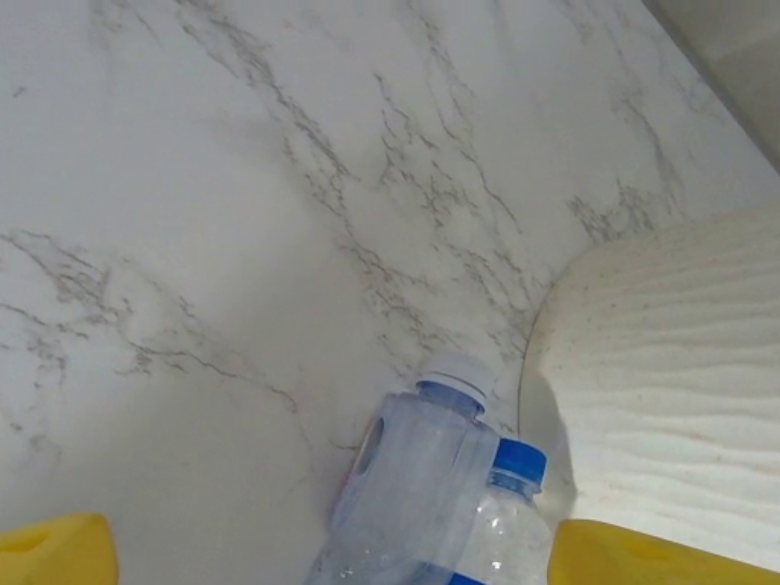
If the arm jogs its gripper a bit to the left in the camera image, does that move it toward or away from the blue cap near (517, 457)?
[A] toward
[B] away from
B
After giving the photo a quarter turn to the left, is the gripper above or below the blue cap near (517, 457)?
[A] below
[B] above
A
